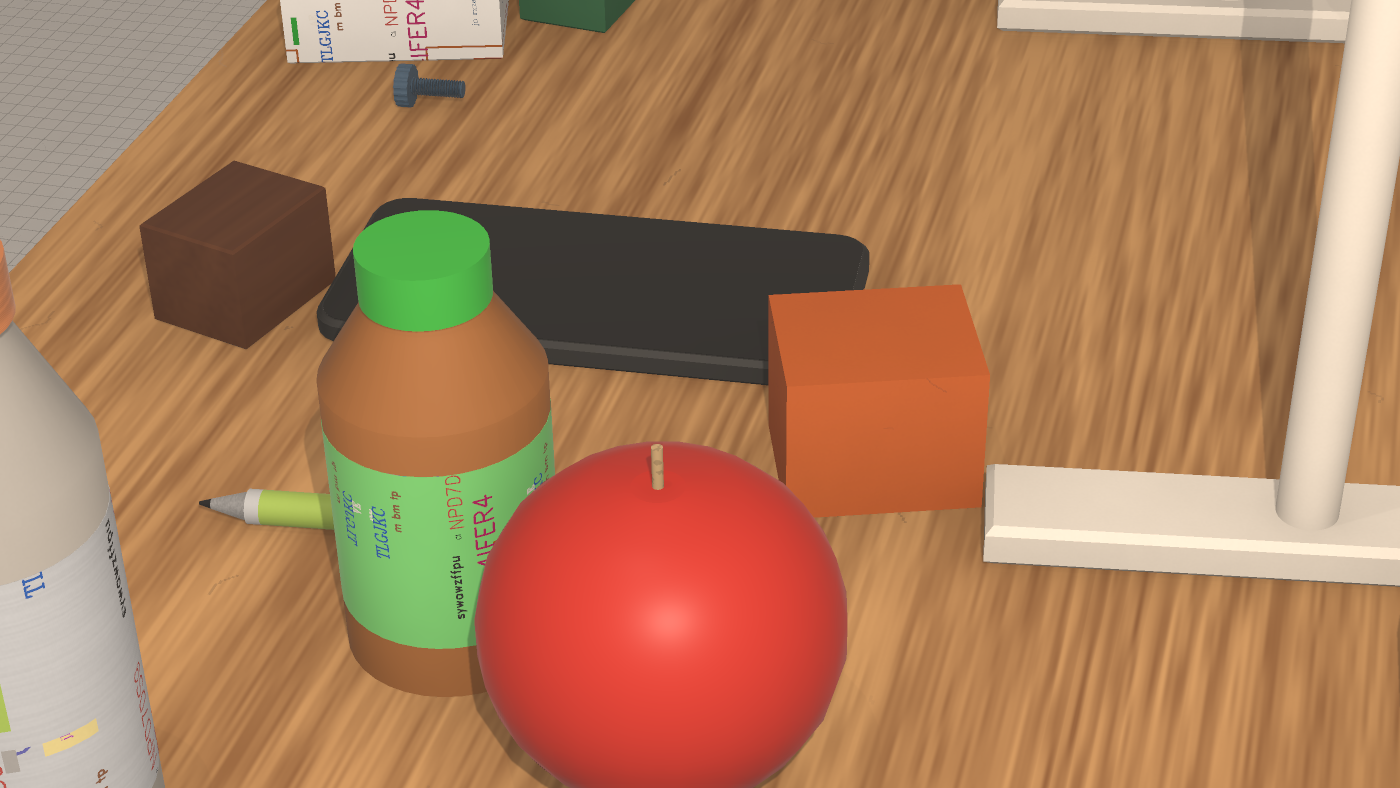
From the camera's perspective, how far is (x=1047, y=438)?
66.3cm

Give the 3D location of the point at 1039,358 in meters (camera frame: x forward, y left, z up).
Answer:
(0.695, -0.096, 0.010)

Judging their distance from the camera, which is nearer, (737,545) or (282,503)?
(737,545)

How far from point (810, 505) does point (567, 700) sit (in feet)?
0.462

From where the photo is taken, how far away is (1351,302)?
57.1cm

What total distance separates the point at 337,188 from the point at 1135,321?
0.837 ft

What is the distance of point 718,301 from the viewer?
2.319 ft

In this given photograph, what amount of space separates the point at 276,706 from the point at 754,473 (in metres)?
0.133

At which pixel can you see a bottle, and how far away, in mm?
(427, 445), 539 mm

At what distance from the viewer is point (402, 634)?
0.571 meters

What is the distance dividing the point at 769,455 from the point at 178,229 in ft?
0.597

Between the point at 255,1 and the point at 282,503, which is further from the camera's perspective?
the point at 255,1

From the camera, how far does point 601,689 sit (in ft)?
1.656

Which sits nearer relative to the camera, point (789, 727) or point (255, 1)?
point (789, 727)

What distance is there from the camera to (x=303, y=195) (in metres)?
0.711

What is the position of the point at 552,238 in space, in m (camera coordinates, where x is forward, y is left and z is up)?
(0.737, 0.044, 0.047)

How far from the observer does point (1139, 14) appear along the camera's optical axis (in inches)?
33.65

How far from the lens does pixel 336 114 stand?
2.695ft

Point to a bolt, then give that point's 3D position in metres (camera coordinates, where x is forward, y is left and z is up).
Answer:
(421,86), at (0.819, 0.093, 0.103)
